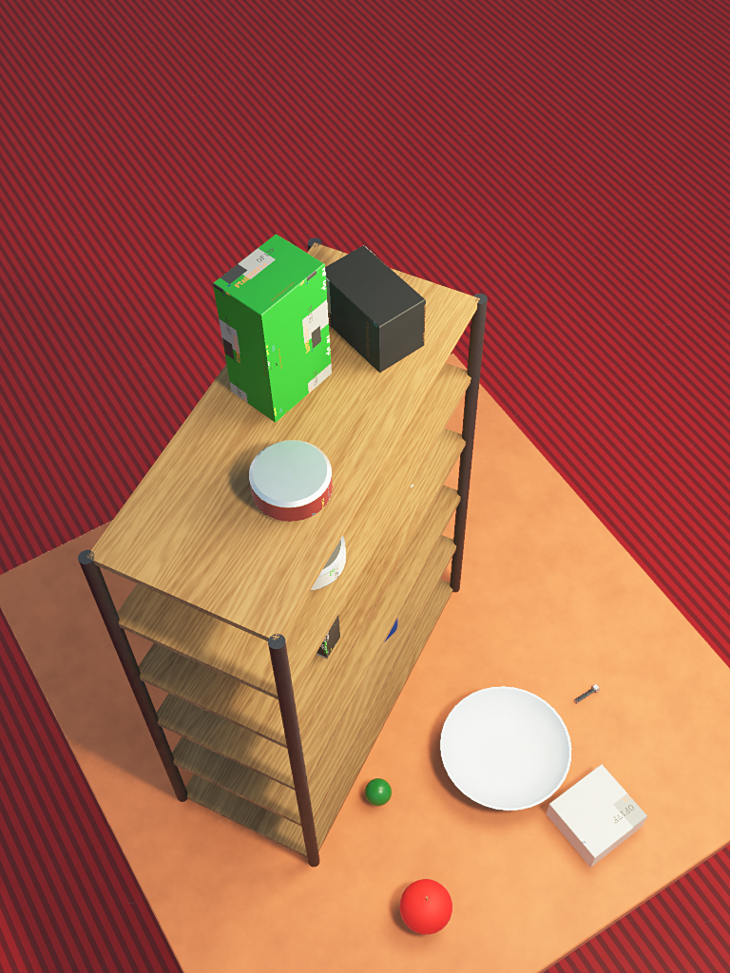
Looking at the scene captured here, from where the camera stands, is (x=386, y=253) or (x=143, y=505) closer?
(x=143, y=505)

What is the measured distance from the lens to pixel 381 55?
12.534ft

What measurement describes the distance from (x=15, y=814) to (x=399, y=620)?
1.10 meters

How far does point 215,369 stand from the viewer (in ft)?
10.11

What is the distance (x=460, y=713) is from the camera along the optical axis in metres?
1.80

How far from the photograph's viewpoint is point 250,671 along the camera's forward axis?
1281 mm

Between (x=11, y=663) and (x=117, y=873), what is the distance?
54.0 cm

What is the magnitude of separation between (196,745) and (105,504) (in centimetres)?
128.7

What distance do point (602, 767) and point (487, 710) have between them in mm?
191

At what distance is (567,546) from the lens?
2.00 metres

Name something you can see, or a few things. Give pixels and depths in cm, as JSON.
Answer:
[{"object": "can", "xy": [291, 481], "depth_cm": 121.5}]

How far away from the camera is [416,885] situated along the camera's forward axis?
163.1cm

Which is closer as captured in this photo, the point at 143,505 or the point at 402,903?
the point at 143,505

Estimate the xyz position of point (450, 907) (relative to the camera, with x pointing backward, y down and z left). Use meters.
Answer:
(-1.622, 0.573, -0.116)

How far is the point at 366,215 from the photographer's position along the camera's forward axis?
11.156 feet

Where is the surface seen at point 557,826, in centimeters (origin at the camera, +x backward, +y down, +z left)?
(-172.7, 49.2, -27.9)

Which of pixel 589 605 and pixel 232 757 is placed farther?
pixel 589 605

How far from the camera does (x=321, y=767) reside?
5.379ft
